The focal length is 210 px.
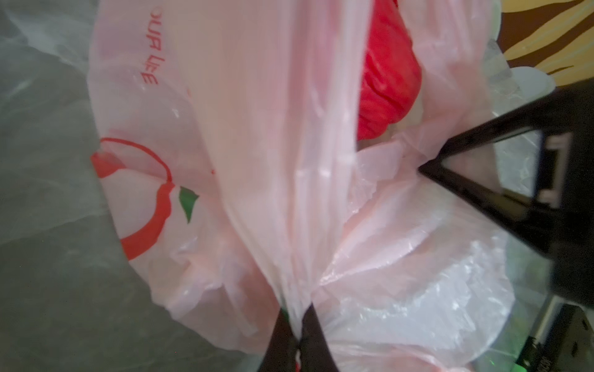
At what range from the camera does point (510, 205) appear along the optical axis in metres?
0.106

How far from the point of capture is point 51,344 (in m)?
0.084

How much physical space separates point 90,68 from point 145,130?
0.041 metres

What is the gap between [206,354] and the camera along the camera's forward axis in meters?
0.102

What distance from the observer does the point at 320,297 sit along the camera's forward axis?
0.116 metres

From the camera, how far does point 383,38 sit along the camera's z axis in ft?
0.312

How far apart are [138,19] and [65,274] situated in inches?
4.90

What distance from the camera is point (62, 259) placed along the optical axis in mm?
90

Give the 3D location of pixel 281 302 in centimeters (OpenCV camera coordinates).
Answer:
(-0.5, 4.4, 8.2)

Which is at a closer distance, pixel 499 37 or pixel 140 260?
pixel 140 260

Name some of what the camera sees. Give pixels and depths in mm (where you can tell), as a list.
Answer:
- apple [385, 86]: 100 mm
- bag [257, 129]

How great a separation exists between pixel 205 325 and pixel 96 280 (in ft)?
0.171

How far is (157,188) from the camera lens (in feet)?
0.335

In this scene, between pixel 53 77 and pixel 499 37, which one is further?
pixel 499 37

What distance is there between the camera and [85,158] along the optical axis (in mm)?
99

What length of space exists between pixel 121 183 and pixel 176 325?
0.226 ft

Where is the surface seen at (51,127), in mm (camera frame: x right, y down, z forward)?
(-114, -25, 97)

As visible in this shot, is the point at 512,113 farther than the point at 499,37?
No
